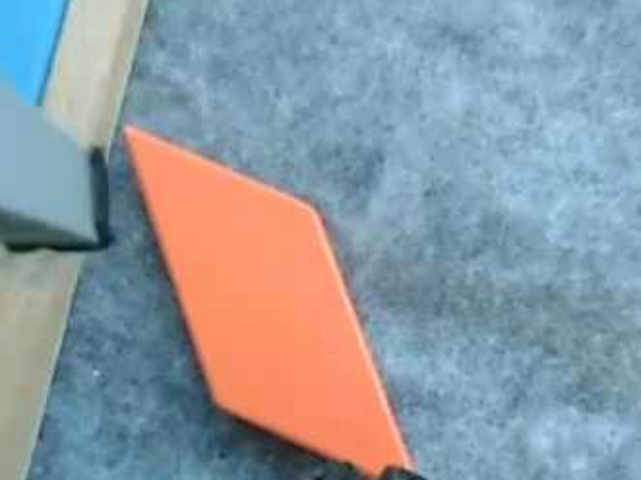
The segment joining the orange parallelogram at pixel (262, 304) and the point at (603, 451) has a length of 6.1 centimetres.
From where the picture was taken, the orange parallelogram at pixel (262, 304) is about 13.6 centimetres away.
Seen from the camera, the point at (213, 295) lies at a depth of 13.7 centimetres.
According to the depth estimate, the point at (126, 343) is 14.6 centimetres from the camera.
